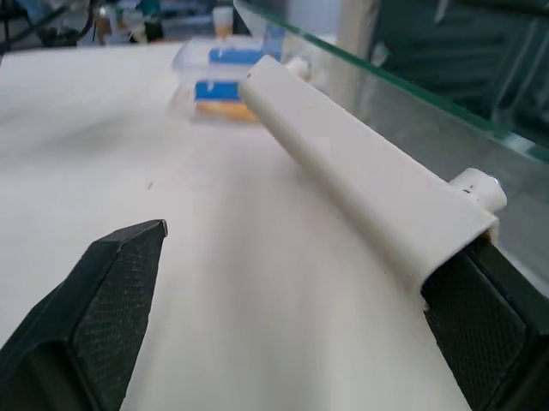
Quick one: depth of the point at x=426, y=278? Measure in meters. 0.076
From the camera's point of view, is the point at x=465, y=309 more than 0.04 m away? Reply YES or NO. YES.
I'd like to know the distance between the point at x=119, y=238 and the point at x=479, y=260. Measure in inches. 3.0
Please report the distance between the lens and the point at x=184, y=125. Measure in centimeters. 39.4
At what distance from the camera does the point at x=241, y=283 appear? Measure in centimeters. 21.2
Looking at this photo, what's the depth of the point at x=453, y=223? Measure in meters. 0.072
